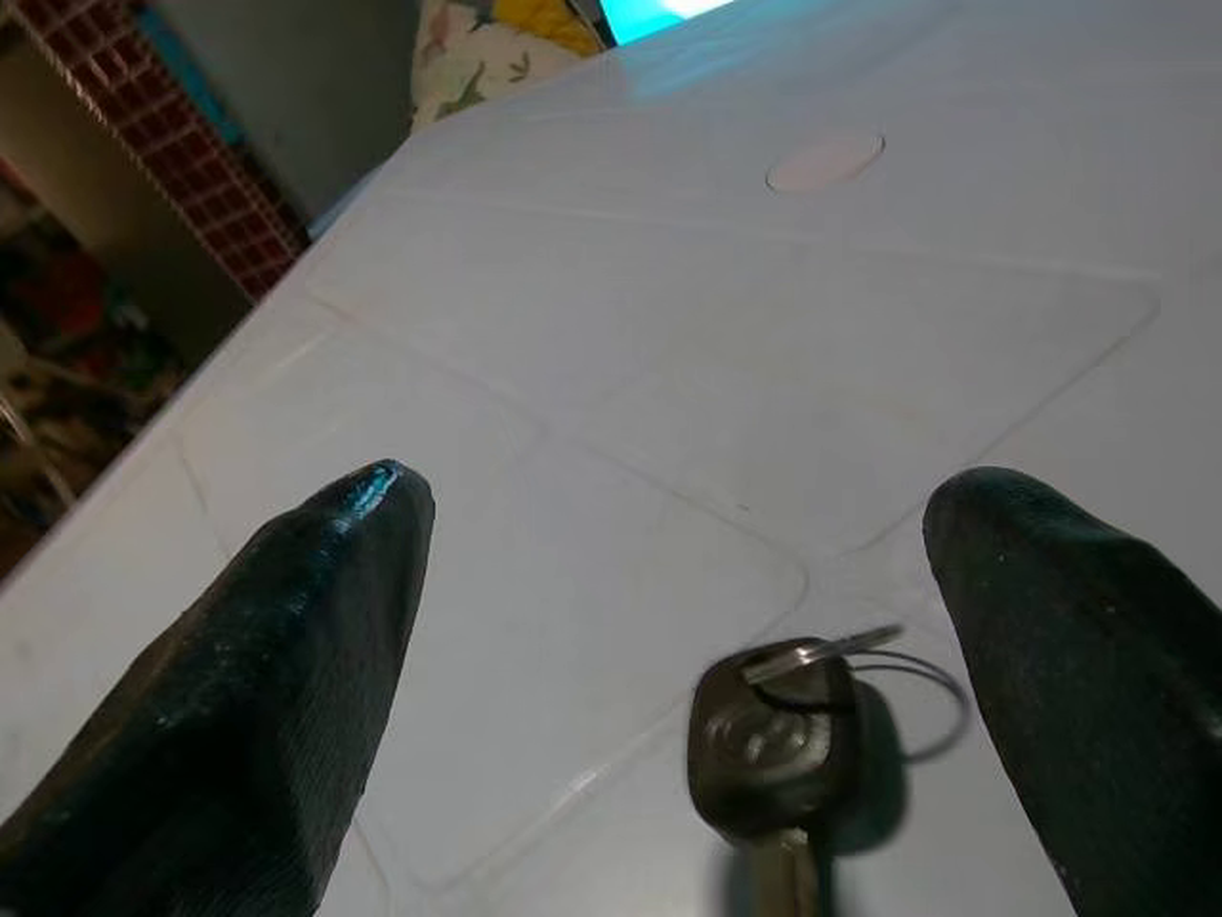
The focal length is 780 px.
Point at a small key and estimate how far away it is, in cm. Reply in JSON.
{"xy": [774, 744], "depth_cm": 13.7}
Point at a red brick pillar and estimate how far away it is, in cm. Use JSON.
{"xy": [90, 39], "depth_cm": 115.0}
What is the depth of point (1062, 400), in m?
0.178
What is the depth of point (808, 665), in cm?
14.3
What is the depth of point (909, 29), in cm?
40.1
